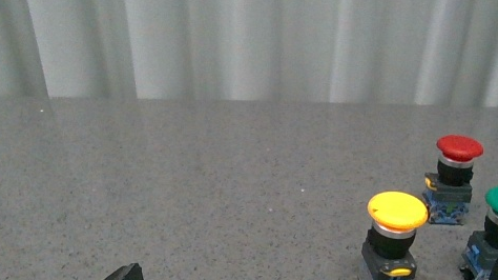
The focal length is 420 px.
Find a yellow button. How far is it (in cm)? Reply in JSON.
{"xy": [400, 211], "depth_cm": 27.0}
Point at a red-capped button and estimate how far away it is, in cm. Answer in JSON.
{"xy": [458, 147], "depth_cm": 35.2}
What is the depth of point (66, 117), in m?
0.62
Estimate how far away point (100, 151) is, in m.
0.52
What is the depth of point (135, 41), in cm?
64.6
